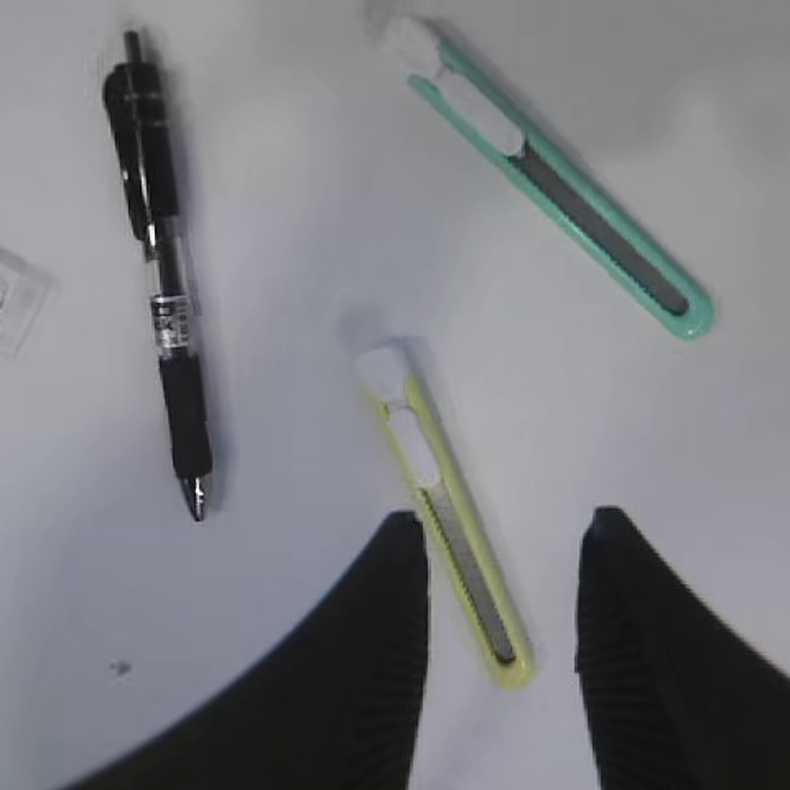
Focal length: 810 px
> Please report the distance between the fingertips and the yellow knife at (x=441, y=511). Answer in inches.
6 in
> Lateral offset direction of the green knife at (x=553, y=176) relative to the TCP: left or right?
right
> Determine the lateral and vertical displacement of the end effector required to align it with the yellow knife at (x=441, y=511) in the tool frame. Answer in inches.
left: 1 in / down: 3 in
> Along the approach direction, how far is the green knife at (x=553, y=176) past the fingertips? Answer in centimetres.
14 cm
